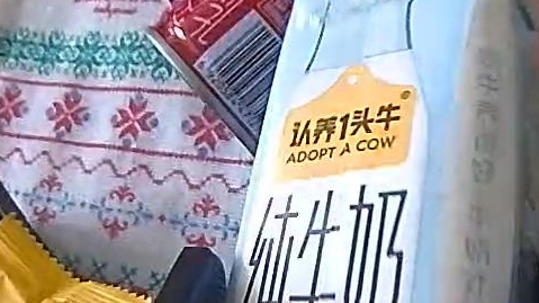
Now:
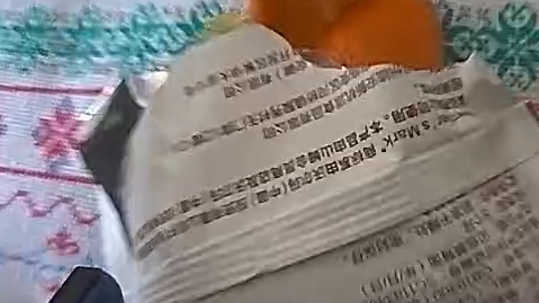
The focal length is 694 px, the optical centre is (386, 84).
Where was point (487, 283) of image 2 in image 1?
out of view
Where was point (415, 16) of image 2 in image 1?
out of view
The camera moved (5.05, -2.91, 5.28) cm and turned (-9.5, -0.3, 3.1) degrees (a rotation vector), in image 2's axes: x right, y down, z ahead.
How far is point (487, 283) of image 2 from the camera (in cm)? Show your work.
In image 1: out of view, so can't triangulate
Depth by eye ≈ 10.8 cm
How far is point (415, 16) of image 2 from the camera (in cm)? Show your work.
In image 1: out of view, so can't triangulate
Depth by eye ≈ 12.5 cm
